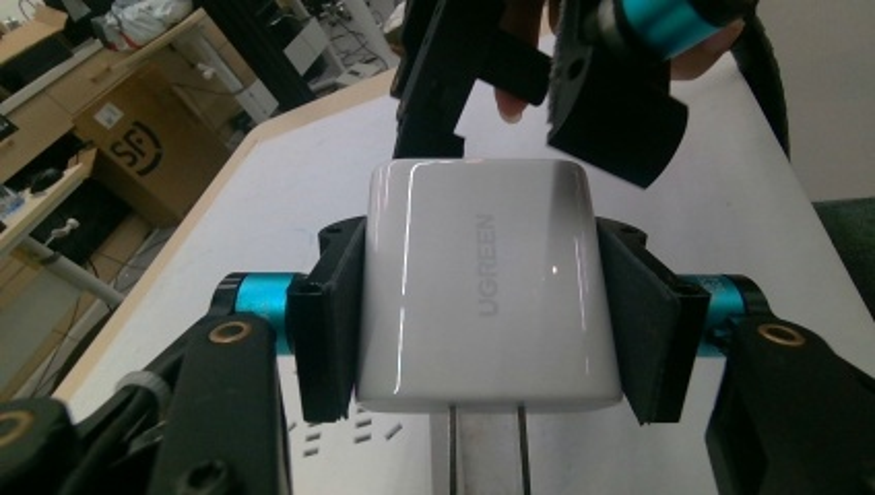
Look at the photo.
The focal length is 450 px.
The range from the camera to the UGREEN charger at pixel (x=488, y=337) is 8.5 cm.
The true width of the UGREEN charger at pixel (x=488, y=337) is 4.8 cm.
